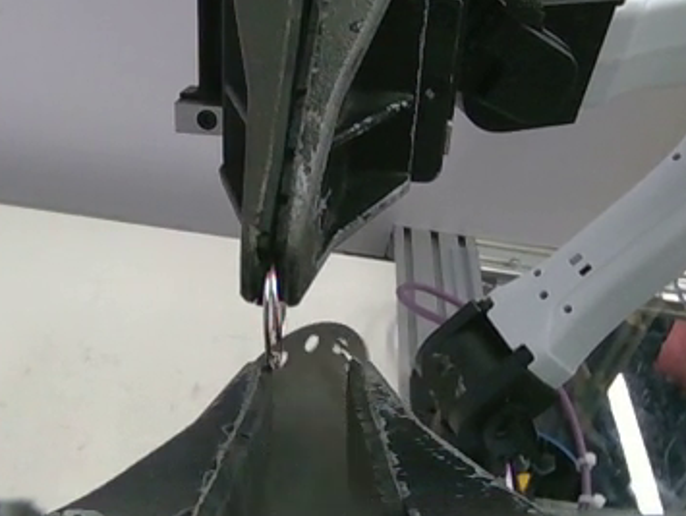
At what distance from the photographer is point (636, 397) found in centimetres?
69.5

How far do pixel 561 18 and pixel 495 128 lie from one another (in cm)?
4.9

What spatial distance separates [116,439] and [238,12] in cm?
45.8

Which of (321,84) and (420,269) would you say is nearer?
(321,84)

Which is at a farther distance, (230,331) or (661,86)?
(230,331)

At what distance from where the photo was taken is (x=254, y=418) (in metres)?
0.115

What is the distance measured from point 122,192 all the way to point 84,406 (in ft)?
0.988

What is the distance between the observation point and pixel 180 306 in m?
0.671

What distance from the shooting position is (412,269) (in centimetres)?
77.1

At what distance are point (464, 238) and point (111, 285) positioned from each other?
1.229 feet

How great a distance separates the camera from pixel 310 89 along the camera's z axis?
0.153 m

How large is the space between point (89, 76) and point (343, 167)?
0.609 m

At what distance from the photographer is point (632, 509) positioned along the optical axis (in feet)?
1.948

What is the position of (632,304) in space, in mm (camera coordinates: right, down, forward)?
(179, 29, 475)

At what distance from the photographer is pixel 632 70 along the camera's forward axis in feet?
1.112

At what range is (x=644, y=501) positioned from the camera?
60.2cm

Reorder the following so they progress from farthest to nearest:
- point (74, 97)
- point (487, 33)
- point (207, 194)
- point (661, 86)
point (207, 194), point (74, 97), point (661, 86), point (487, 33)

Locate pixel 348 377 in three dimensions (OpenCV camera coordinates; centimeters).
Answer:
(0.1, 2.2, 14.0)

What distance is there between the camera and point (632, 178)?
2.577ft

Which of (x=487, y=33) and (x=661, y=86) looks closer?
(x=487, y=33)

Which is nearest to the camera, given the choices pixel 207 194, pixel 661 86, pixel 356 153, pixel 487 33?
pixel 356 153

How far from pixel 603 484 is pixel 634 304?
0.202 m

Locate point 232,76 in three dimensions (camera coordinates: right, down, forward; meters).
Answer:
(-0.029, -0.047, 0.196)
